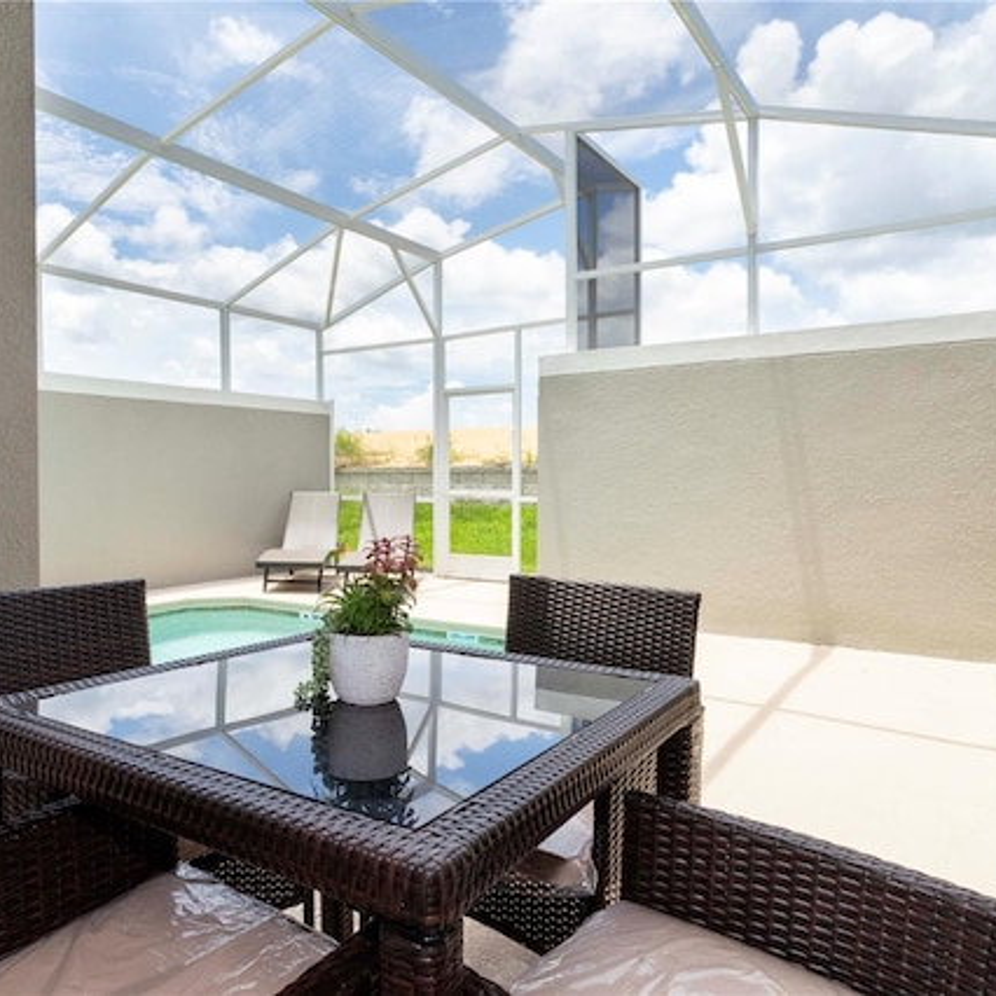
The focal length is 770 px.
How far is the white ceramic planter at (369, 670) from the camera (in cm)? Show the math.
Endpoints: (328, 669), (407, 669)
Physical size ≈ 15.8 cm
Size in the image = 407 - 328 = 79 px
Depth = focal length · physical size / size in the image = 770 · 15.8 / 79 = 154.0 cm
